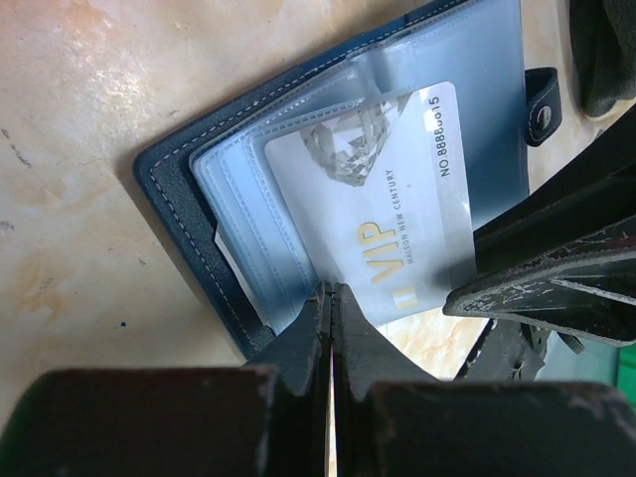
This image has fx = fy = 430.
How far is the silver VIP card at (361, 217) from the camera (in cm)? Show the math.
Physical size ≈ 5.4 cm
Opposite edges: (301, 236), (466, 185)
Apparent size = √((466 − 301)² + (236 − 185)²) = 173 px
Depth = focal length × physical size / apparent size = 430 × 5.4 / 173 = 13.4 cm
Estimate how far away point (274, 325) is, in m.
0.141
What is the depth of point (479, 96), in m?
0.155
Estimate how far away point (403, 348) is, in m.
0.214
